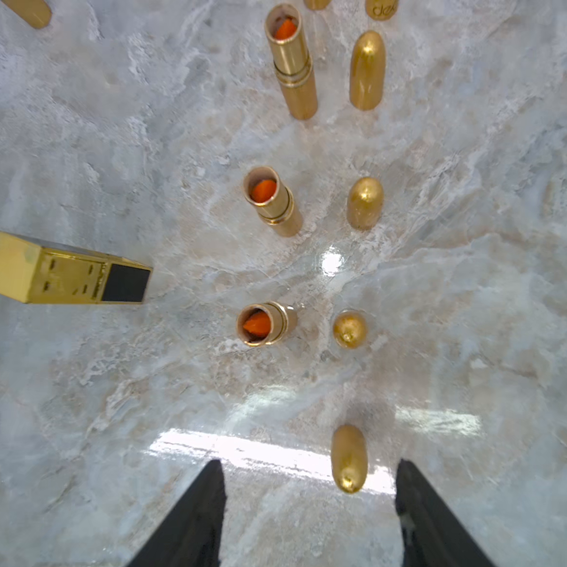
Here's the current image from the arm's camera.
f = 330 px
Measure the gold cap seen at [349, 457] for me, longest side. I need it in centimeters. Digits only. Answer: 3.6
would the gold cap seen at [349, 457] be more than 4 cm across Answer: Nope.
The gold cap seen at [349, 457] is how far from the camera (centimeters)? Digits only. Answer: 15.5
